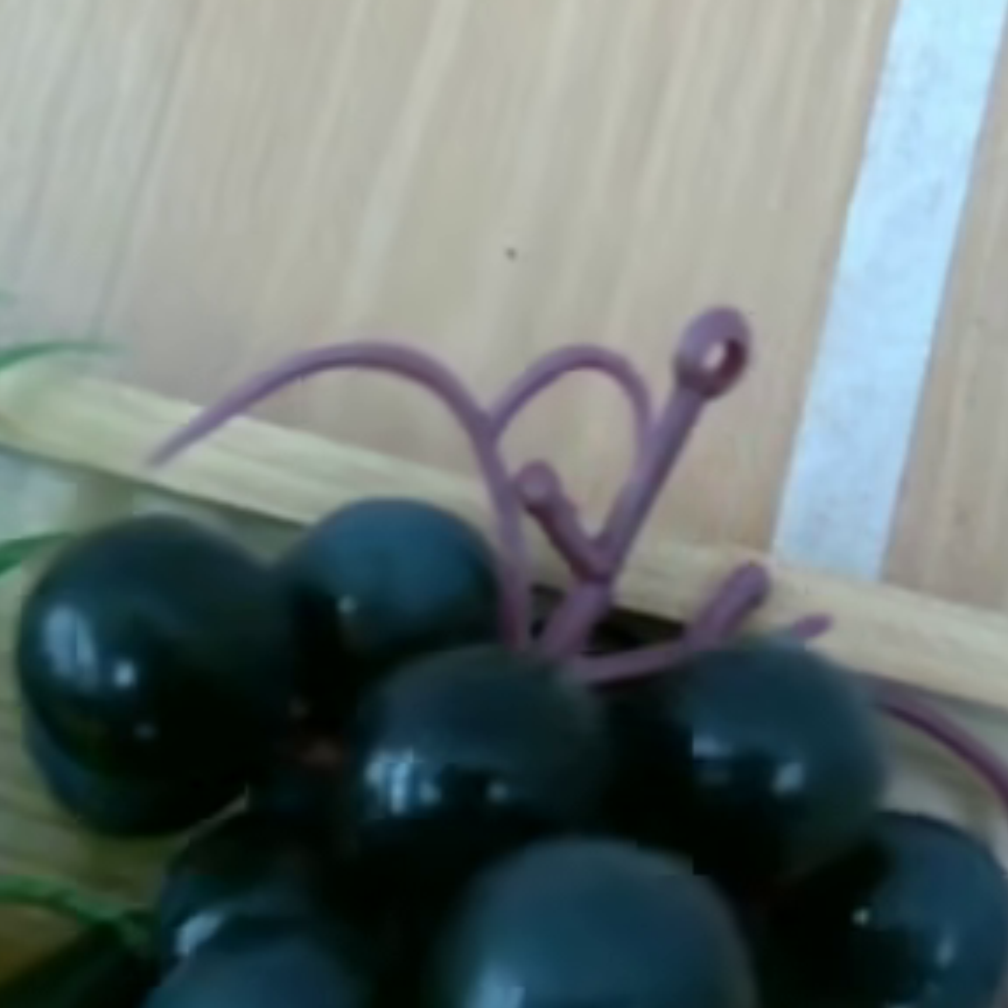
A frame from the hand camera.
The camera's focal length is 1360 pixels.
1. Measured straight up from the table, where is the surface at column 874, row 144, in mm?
About 0 mm
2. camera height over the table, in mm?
About 147 mm
